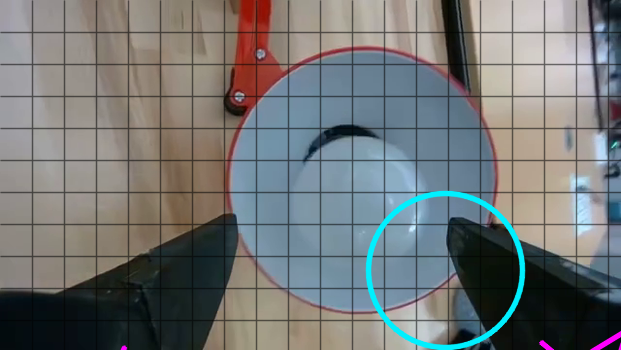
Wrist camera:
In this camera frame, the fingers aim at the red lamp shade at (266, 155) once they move up.
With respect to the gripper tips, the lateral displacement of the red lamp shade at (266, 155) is 1.4 inches left.
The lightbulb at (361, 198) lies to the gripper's right.
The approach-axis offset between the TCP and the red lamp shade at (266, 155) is 2.1 inches.
